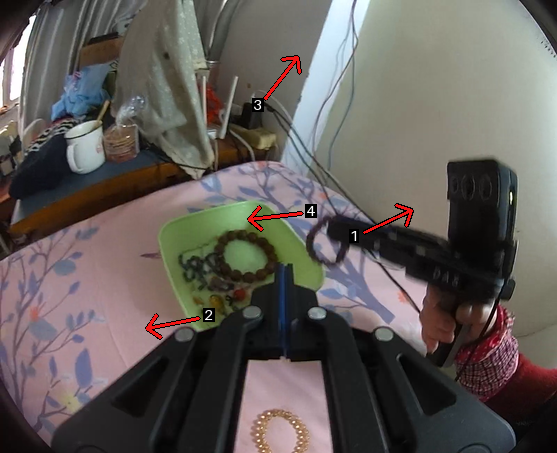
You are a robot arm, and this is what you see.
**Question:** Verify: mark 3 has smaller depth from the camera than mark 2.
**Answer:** nope

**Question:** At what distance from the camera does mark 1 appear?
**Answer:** I'd estimate 46.7 centimetres.

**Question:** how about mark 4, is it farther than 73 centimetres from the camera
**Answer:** nope

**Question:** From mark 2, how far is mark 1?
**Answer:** About 57.2 centimetres, straight-line.

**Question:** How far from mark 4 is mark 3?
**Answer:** Close to 40.0 centimetres.

